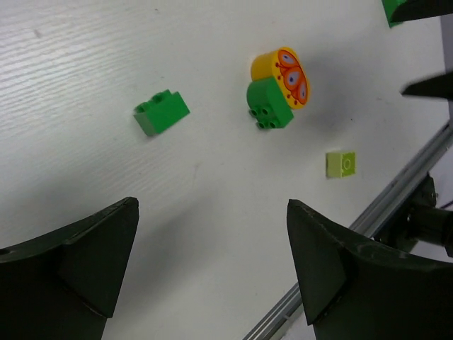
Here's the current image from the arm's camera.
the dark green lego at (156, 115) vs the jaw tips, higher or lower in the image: higher
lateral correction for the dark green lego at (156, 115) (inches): left: 1.7
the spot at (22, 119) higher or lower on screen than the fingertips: higher
